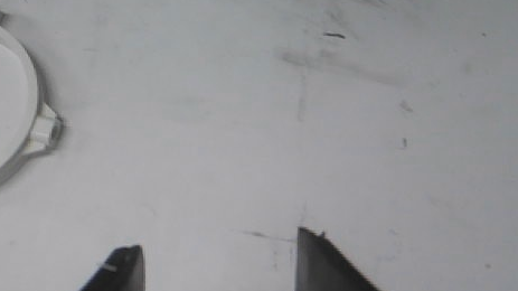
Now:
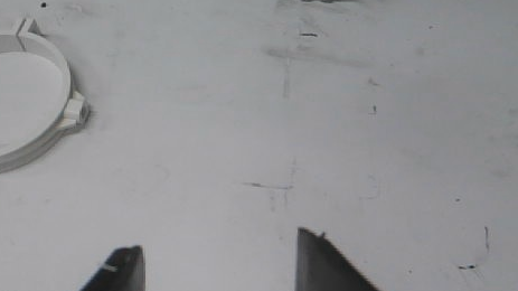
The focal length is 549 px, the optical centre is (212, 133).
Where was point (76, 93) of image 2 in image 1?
[45, 107]
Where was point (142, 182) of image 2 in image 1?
[125, 227]
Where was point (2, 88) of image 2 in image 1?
out of view
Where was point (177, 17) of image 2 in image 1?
out of view
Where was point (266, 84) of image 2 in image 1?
[278, 102]
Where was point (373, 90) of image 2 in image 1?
[406, 118]
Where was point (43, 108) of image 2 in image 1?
[5, 118]
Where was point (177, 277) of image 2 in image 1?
out of view
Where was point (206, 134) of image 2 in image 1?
[203, 166]
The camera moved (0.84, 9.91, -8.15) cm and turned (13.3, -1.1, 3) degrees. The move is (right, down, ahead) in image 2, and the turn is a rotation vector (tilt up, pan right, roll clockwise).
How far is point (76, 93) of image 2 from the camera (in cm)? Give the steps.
In image 1: (45, 107)
Lens distortion: small
Without the rotation = (45, 107) rotated by (-13.3, 1.1, -3) degrees = (56, 244)
Parallax in y = 244 - 93 = 151 px
Pixels from centre = 244 - 133 = 111 px
Depth = (focal length × move down - pixels from centre × move ahead) / parallax = (549 × 9.91 - 111 × (-8.15)) / 151 = (5440.59 - (-904.65)) / 151 = 6345.24 / 151 = 42.0 cm
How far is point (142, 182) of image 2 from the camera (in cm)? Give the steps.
In image 1: (125, 227)
Lens distortion: small
Without the rotation = (125, 227) rotated by (-13.3, 1.1, -3) degrees = (139, 370)
Parallax in y = 370 - 182 = 188 px
Pixels from centre = 370 - 133 = 237 px
Depth = (focal length × move down - pixels from centre × move ahead) / parallax = (549 × 9.91 - 237 × (-8.15)) / 188 = (5440.59 - (-1931.55)) / 188 = 7372.14 / 188 = 39.2 cm
